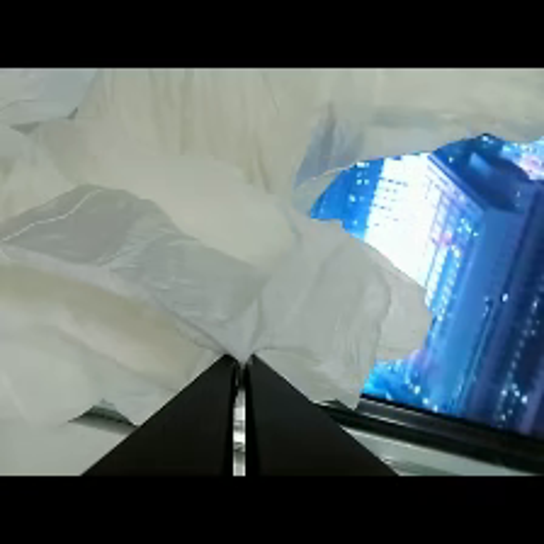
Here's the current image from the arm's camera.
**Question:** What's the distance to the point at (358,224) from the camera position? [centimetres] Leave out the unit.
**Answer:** 37.1

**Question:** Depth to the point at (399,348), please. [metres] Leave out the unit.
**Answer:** 0.378

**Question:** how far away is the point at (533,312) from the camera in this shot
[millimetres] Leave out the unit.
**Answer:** 378

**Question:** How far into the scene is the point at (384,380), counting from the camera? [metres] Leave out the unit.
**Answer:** 0.400

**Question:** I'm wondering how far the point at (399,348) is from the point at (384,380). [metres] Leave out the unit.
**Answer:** 0.033

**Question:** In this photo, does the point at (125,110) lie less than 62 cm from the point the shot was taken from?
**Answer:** Yes

